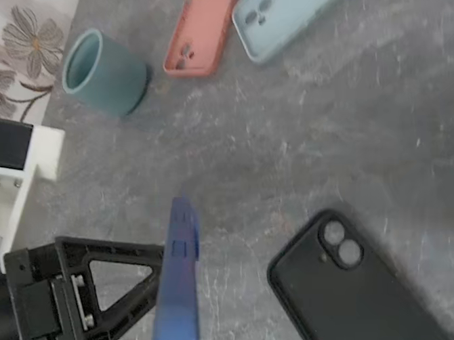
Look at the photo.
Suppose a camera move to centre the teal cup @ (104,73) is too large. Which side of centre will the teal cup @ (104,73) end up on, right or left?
right
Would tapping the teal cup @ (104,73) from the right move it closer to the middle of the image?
no
